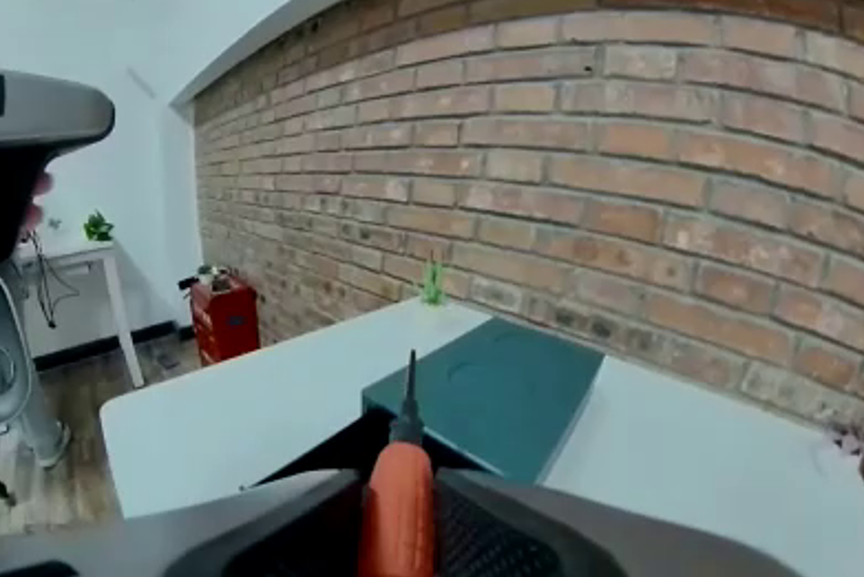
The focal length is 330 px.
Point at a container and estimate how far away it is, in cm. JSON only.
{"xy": [500, 387], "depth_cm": 27.6}
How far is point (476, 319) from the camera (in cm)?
59.2
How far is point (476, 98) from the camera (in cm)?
52.9
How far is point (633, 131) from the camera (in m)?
0.384
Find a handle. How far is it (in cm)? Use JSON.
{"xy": [398, 518], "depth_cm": 9.7}
